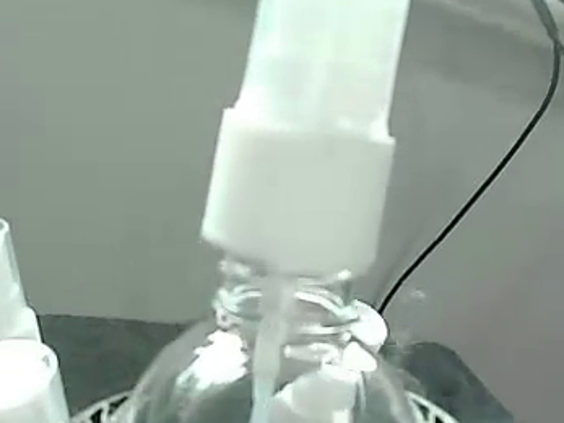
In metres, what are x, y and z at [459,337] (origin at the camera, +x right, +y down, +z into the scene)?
(0.148, 0.106, 0.616)

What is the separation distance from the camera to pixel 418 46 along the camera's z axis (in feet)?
1.58

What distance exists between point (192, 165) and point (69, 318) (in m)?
0.12

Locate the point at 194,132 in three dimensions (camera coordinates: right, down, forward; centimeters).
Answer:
(-5.3, -4.7, 44.1)

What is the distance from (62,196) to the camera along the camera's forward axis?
0.42m

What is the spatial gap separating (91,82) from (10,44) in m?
0.05

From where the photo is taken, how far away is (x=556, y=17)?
49.1 centimetres

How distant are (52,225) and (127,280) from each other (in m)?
0.06

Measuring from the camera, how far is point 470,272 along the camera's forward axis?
591 mm

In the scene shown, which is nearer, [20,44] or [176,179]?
[20,44]

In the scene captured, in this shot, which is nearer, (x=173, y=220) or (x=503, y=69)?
(x=173, y=220)

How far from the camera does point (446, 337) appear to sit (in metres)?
0.61

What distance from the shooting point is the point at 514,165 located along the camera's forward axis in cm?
56.3

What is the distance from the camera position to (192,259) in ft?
1.56

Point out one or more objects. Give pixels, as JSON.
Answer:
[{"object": "topped bottle", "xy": [268, 348]}]

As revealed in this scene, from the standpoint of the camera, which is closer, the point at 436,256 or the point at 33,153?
the point at 33,153

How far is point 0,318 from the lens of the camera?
16.9cm

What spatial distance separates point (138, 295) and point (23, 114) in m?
0.14
